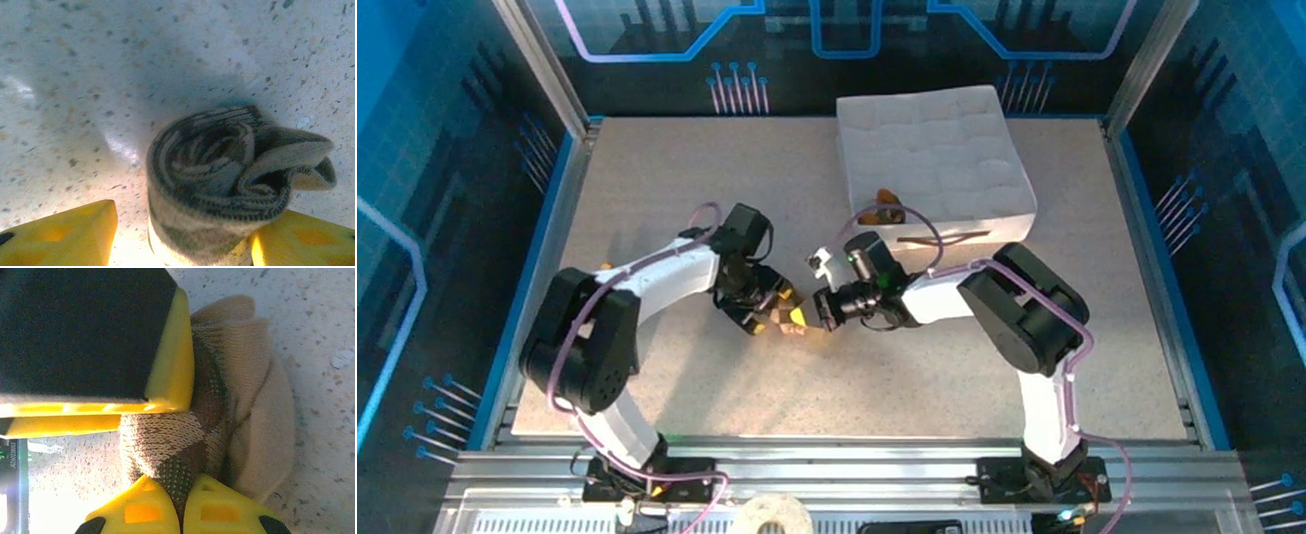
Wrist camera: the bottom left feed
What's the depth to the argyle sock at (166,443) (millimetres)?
The depth is 82 mm.
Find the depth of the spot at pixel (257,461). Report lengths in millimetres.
Somewhere near 85 mm.
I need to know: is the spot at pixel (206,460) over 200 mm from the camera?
No
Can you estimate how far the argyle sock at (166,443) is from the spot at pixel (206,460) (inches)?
roughly 0.6 in
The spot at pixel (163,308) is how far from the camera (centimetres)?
Its depth is about 6.1 cm.
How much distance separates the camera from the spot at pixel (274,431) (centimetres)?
The camera is 8.4 cm from the spot at pixel (274,431).
